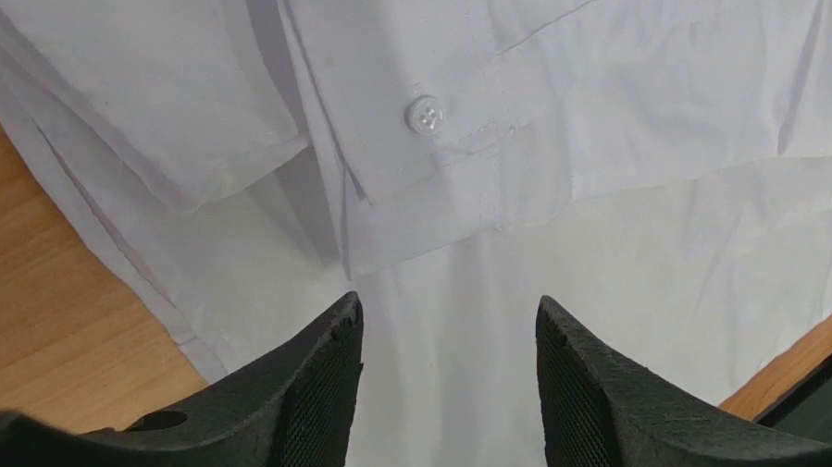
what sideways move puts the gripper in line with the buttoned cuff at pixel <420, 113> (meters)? left: 0.008 metres
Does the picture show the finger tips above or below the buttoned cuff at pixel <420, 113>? below
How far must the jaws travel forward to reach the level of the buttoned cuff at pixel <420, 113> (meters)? roughly 0.052 metres
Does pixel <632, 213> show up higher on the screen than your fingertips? yes
